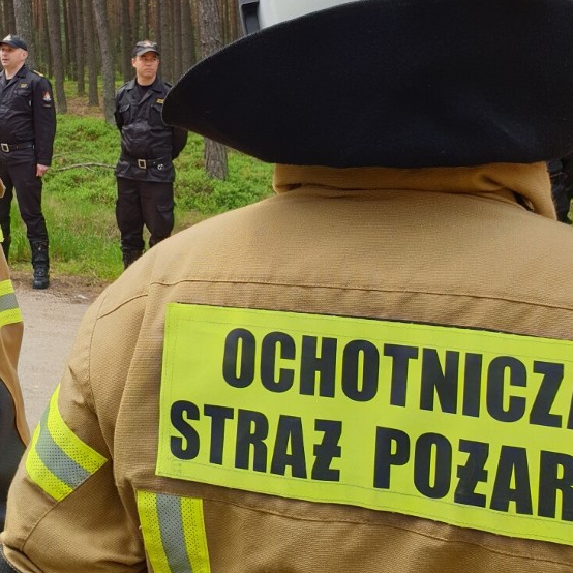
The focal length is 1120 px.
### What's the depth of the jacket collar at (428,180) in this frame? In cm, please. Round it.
88

